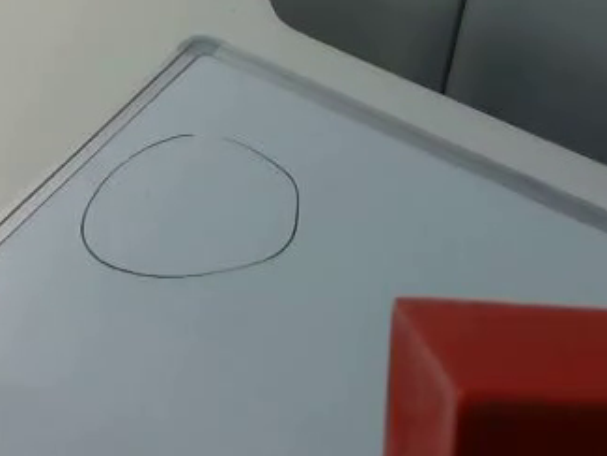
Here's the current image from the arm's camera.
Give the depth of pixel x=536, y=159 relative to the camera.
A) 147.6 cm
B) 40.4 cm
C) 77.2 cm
C)
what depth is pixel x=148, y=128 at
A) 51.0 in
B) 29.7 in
B)
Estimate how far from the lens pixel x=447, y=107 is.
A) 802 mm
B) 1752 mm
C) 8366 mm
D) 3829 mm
A)
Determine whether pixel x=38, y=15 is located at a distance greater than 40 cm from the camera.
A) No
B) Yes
B)
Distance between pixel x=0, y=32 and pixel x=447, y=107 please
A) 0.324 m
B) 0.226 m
A)
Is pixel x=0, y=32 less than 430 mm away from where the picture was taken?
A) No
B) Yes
A)
